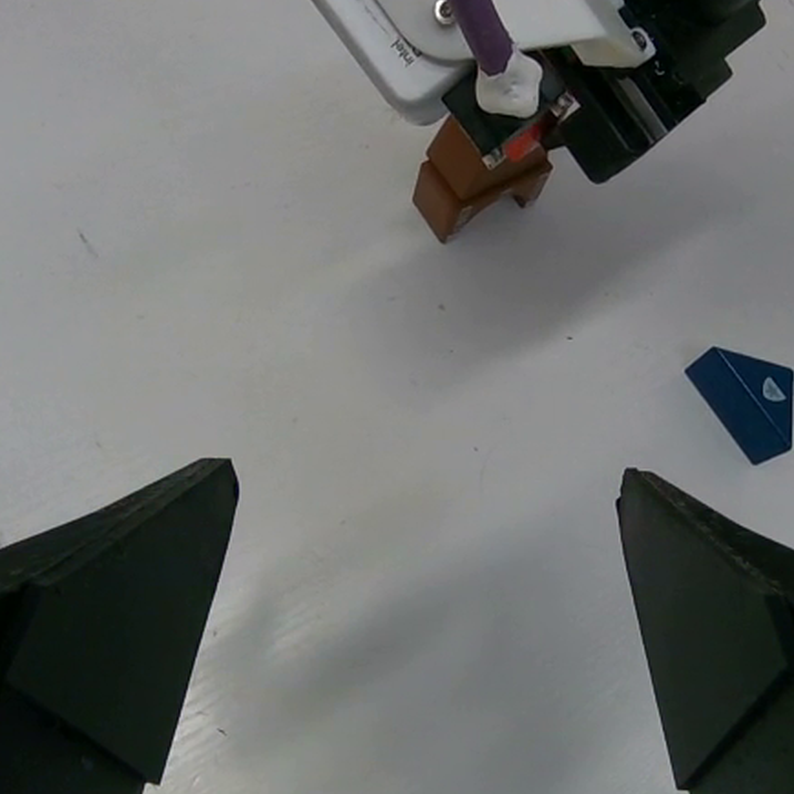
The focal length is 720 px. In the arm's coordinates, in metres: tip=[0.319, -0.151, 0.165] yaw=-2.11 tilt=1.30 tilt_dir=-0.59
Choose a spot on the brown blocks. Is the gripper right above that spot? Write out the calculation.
Brown blocks: pixel (477, 187)
Spot straight below the gripper: (363, 592)
Offset right in the picture: about 0.037 m
Offset up in the picture: about 0.174 m
Picture right, in the arm's axes = (cos(yaw), sin(yaw)) = (cos(-2.11), sin(-2.11)) = (-0.513, -0.858)
Picture up, in the arm's axes = (-sin(yaw), cos(yaw)) = (0.858, -0.513)
Move = offset right * picture right + offset up * picture up = 0.037 * (-0.513, -0.858) + 0.174 * (0.858, -0.513) = (0.130, -0.121) m
New position = tip + move = (0.319, -0.151) + (0.130, -0.121) = (0.449, -0.272) m
Length of the move = sqrt(0.130^2 + (-0.121)^2) = 0.178 m
Lined up (within 0.02 m)? 0.178 >= 0.02, so no
